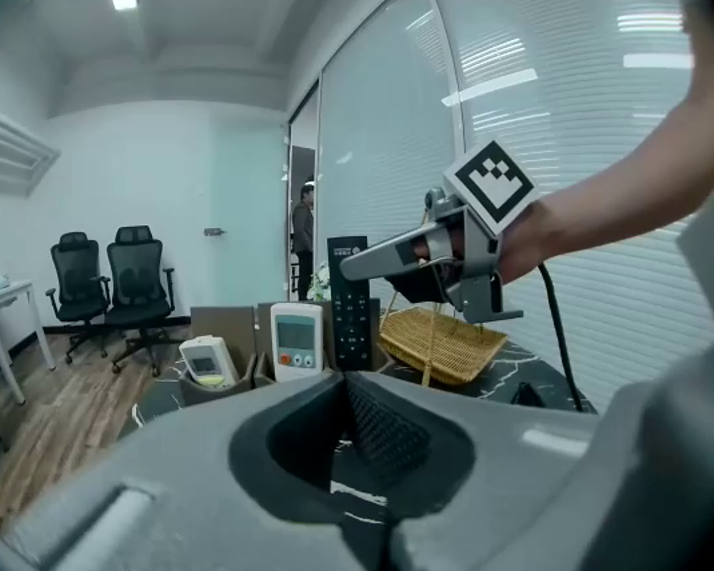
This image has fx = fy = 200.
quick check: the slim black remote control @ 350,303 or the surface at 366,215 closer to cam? The slim black remote control @ 350,303
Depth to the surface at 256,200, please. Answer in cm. 193.3 cm
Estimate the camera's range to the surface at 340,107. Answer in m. 1.021 m
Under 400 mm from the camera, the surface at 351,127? No
